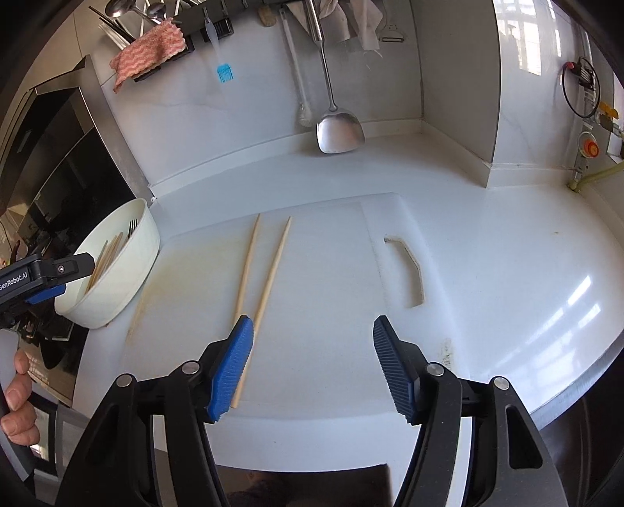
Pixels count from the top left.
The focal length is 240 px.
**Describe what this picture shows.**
A gripper with blue-padded fingers is held over a white kitchen counter with a cutting board, two wooden sticks, a white bowl and hanging utensils.

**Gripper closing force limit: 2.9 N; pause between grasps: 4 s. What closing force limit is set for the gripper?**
The closing force limit is 2.9 N.

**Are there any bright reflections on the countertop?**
Yes, bright glare shows on the right side of the glossy white countertop.

**Camera distance of pixel (184, 182)? Report lengths in inches.**
~21.2 inches.

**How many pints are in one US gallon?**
Eight pints

**Taking depth into account, what's the distance between the board @ (332, 273) and the bowl @ (129, 273)? Report lengths in inches.**
~11.8 inches.

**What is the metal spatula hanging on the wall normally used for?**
It is normally used for stirring and turning food while cooking.

**How far away from the viewer does the board @ (332, 273) sit? Report lengths in inches.**
~9.8 inches.

